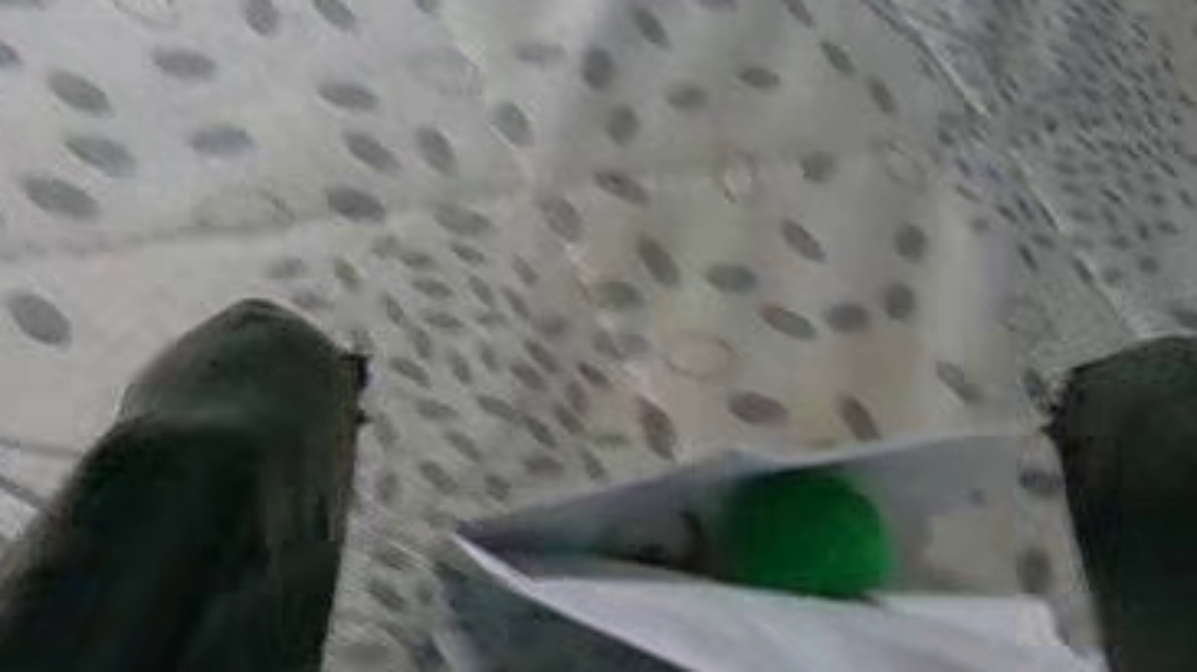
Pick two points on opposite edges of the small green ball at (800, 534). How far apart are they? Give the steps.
Physical size ≈ 2.1 cm
Opposite edges: (713, 534), (883, 534)
Apparent size = 883 - 713 = 170 px
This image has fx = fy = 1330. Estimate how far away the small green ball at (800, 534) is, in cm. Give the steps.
Distance from the camera = focal length × physical size / apparent size = 1330 × 2.1 / 170 = 16.4 cm
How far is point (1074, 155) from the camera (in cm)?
25.0
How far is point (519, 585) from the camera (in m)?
0.139
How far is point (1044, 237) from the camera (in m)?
0.231
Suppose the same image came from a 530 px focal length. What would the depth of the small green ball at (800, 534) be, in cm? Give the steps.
Distance from the camera = focal length × physical size / apparent size = 530 × 2.1 / 170 = 6.5 cm
